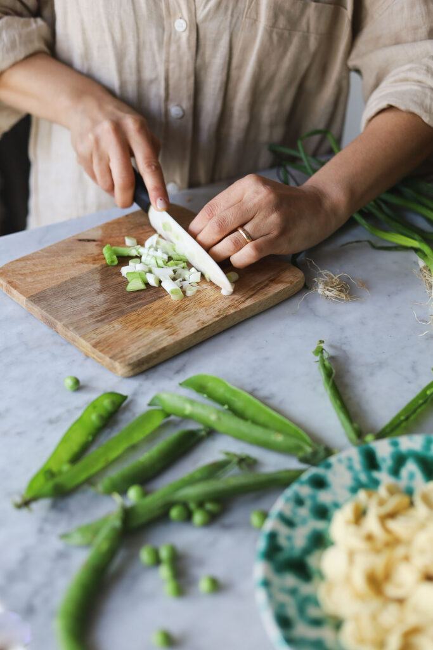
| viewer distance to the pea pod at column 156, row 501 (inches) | 20 |
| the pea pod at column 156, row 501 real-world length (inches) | 5 |
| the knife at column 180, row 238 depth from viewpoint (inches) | 28 |
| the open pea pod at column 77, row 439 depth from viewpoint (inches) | 21 |
